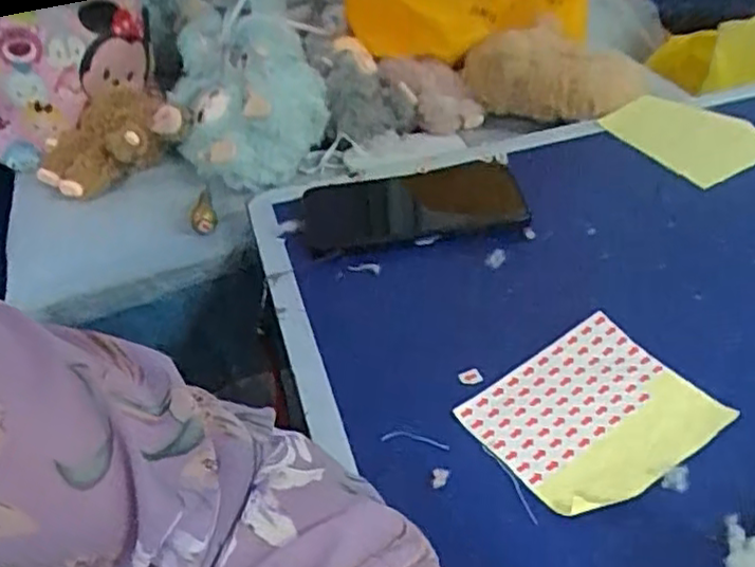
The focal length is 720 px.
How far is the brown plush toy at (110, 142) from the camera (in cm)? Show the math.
Opposite edges: (59, 192), (159, 95)
Real size ≈ 12.6 cm
Size in the image = √((159 - 59)² + (192 - 95)²) = 139 px
Distance from the camera = focal length × real size / size in the image = 720 × 12.6 / 139 = 65.3 cm
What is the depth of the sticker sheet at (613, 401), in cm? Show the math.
Opposite edges: (453, 410), (738, 415)
Real size ≈ 15.9 cm
Size in the image = √((738 - 453)² + (415 - 410)²) = 285 px
Distance from the camera = focal length × real size / size in the image = 720 × 15.9 / 285 = 40.2 cm
